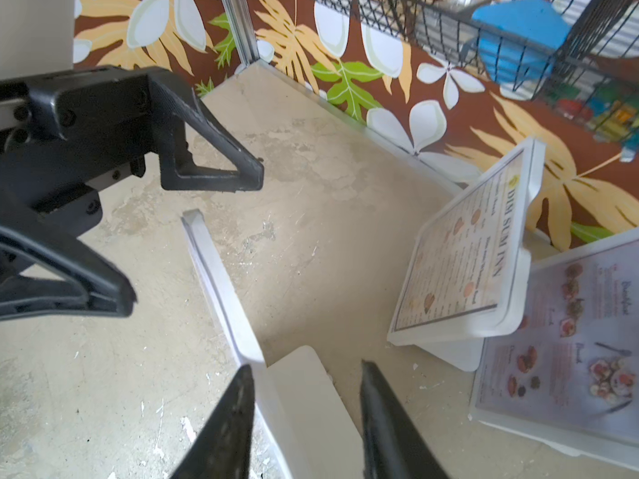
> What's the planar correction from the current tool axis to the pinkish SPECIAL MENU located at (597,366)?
right: 22.7 cm; down: 12.2 cm
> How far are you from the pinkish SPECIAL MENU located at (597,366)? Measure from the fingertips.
27.6 cm
